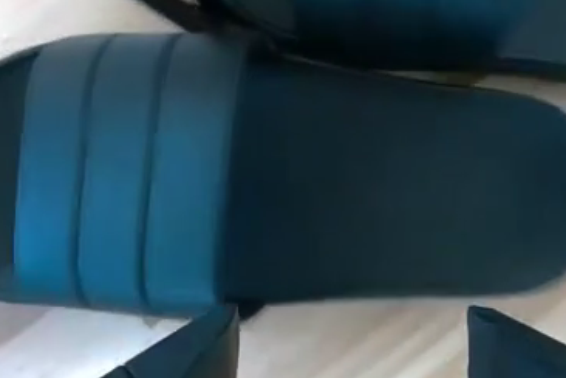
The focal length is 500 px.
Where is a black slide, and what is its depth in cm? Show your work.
Pixel: (180, 174)
Edges: (246, 41), (246, 302)
Size in pixels = 302 − 41 = 261 px
True size ≈ 8.1 cm
Depth = focal length × true size ÷ size in pixels = 500 × 8.1 ÷ 261 = 15.5 cm
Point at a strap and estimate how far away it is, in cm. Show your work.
Pixel: (410, 14)
Edges: (296, 14), (518, 14)
Size in pixels = 518 − 296 = 222 px
True size ≈ 7.9 cm
Depth = focal length × true size ÷ size in pixels = 500 × 7.9 ÷ 222 = 17.8 cm
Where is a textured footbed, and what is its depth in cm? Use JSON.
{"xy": [410, 185], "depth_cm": 17.9}
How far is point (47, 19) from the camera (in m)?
0.20
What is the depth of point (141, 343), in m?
0.21
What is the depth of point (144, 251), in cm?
15.2
